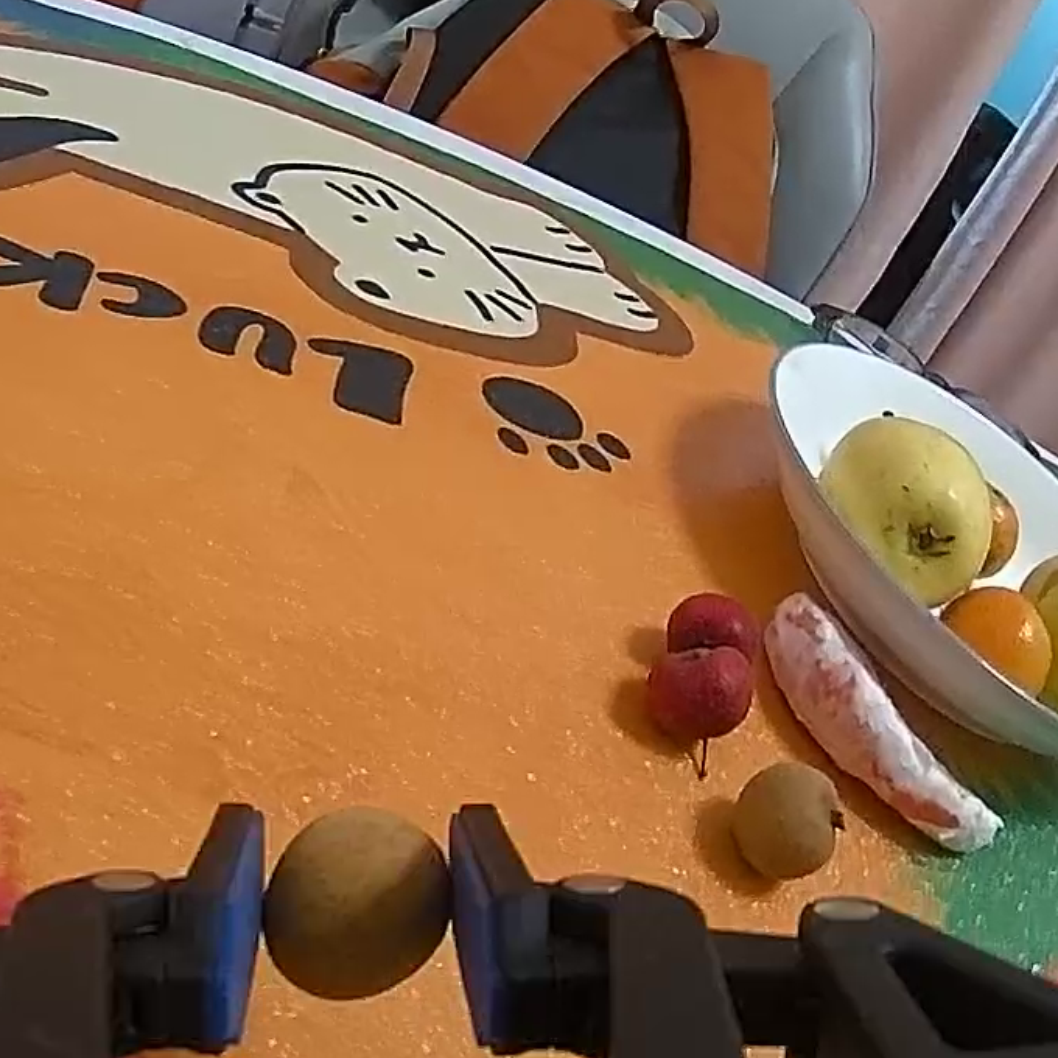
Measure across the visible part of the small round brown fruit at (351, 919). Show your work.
True size ~ 2.4 cm
Opposite edges: (321, 996), (394, 814)
Apparent size = sqrt((394 - 321)**2 + (996 - 814)**2) = 196 px
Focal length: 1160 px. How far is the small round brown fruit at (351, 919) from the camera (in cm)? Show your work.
Distance from the camera = focal length * true size / apparent size = 1160 * 2.4 / 196 = 14.2 cm
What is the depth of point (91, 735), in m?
0.220
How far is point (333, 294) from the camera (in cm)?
38.4
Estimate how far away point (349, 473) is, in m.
0.314
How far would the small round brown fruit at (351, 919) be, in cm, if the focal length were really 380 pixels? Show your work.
Distance from the camera = focal length * true size / apparent size = 380 * 2.4 / 196 = 4.7 cm
